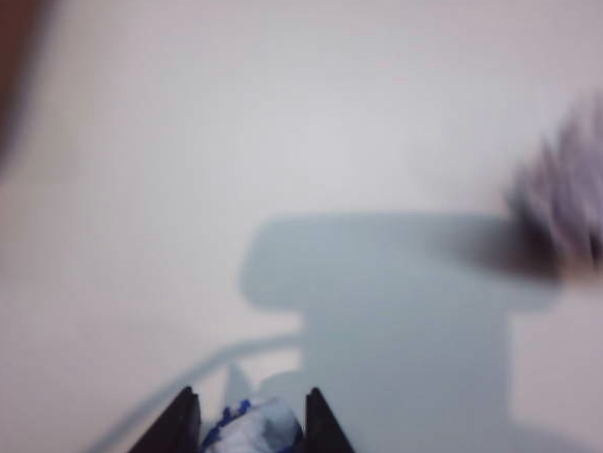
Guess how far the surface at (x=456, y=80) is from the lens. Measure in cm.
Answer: 13.8 centimetres.
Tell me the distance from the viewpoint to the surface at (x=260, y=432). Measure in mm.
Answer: 94 millimetres.
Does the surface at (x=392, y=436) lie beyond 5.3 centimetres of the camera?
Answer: Yes.
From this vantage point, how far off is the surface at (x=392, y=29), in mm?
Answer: 143 millimetres.
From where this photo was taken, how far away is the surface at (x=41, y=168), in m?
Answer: 0.142 metres.
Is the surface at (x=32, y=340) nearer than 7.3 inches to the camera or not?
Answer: Yes.
